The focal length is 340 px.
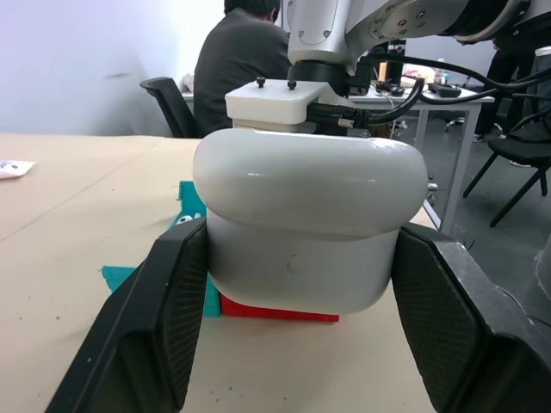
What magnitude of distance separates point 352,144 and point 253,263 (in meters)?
0.039

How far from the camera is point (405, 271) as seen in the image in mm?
86

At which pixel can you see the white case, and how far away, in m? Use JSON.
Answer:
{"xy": [306, 219], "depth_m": 0.075}

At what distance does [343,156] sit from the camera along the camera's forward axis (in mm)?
73

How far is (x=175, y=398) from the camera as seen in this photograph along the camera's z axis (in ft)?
0.223

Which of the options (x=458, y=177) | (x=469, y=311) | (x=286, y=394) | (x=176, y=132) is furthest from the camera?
(x=458, y=177)

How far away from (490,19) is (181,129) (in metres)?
0.819

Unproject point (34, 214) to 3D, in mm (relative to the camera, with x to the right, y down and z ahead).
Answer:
(-266, 8, 373)

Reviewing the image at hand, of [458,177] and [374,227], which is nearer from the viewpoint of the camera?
[374,227]

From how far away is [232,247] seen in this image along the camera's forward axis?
0.088 m

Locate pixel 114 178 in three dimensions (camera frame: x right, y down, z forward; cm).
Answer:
(-22.5, -4.1, 48.0)

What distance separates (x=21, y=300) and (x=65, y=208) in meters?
0.170

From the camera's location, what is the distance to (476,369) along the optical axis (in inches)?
2.39

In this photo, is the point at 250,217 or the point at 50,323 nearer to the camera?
the point at 250,217

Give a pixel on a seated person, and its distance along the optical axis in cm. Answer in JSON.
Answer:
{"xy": [242, 70], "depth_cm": 101.3}

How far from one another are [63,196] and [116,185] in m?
0.064

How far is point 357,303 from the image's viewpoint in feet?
0.295

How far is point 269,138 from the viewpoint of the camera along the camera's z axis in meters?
0.077

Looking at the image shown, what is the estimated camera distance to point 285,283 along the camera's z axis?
0.290 ft
